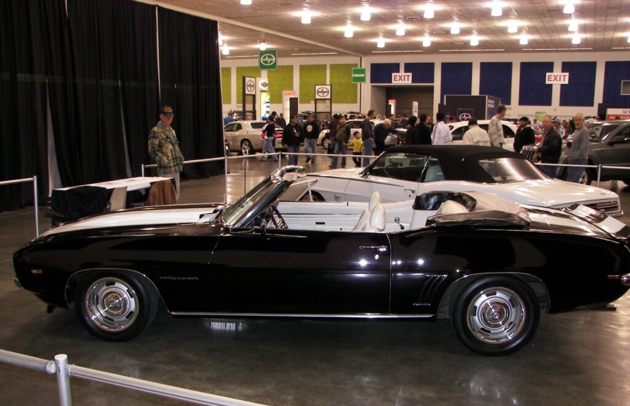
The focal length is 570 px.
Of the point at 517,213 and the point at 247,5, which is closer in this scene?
the point at 517,213

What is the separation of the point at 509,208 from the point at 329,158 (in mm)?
16704

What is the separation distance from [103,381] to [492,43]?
31.7 metres

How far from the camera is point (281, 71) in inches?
1639

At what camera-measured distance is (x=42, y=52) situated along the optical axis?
11.5 meters

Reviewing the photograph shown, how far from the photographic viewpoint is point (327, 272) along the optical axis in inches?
167

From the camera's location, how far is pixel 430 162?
25.2 feet

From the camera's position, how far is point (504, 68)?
117ft

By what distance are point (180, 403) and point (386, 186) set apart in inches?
192

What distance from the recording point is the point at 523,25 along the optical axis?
943 inches

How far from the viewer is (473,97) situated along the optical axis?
25.5m

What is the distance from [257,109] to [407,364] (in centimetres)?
2978

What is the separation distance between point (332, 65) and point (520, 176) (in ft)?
110

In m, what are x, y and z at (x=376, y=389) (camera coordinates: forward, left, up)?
(3.81, -0.41, -1.24)

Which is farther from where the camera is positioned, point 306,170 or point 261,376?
point 306,170

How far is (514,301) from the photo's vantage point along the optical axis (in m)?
4.36

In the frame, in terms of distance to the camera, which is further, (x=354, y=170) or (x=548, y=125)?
(x=548, y=125)

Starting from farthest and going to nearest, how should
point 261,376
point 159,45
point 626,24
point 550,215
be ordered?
point 626,24 > point 159,45 > point 550,215 > point 261,376

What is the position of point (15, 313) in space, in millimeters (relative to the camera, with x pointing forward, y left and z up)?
(5254, 2743, -1010)

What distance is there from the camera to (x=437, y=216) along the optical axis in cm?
447

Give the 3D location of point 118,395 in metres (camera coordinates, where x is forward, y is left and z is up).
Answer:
(3.78, 1.29, -1.27)

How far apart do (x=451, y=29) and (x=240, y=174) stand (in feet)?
43.6

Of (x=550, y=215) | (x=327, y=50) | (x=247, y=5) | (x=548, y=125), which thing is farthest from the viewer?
(x=327, y=50)
